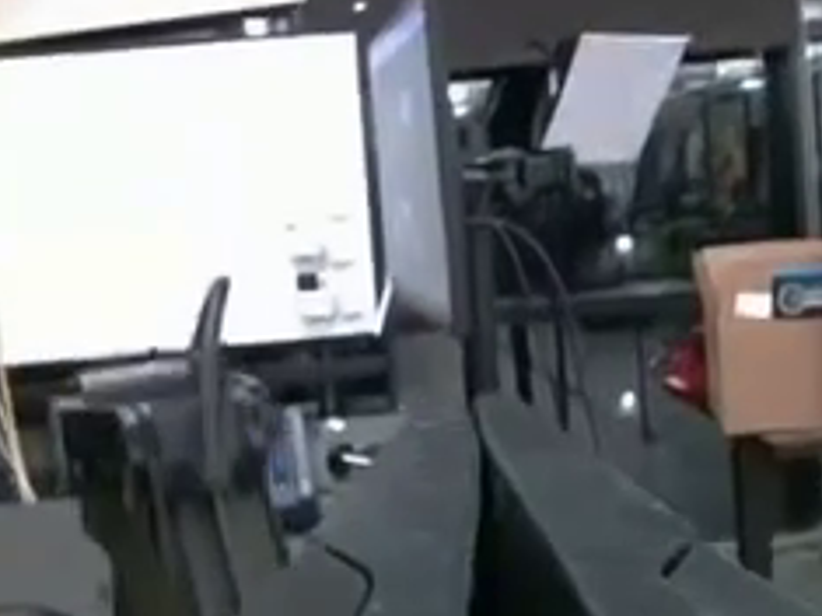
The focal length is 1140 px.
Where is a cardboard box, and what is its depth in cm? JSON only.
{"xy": [778, 285], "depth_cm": 225.2}
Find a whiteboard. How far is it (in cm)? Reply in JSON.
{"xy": [155, 166], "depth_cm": 320.8}
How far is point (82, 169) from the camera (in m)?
3.21
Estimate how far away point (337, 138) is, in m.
3.21
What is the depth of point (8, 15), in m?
3.41
